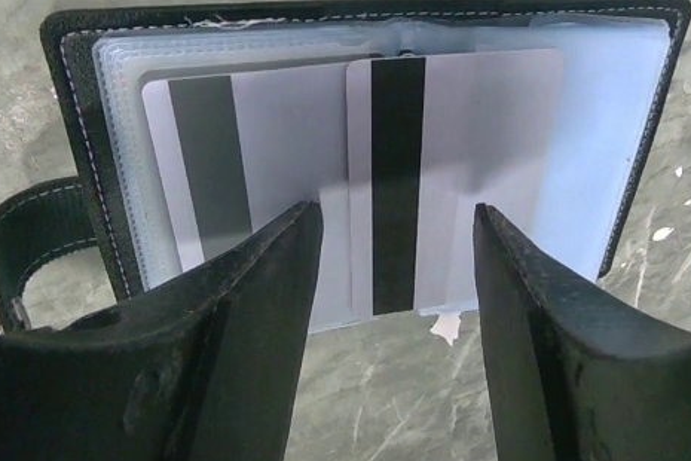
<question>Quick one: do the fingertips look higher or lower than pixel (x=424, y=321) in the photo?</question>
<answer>Higher</answer>
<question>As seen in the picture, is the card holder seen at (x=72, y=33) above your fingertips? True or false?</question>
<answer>True</answer>
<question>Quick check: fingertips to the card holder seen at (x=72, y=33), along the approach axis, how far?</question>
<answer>13 mm</answer>
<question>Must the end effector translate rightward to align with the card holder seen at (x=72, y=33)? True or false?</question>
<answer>False</answer>
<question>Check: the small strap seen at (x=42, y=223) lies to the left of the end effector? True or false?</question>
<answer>True</answer>
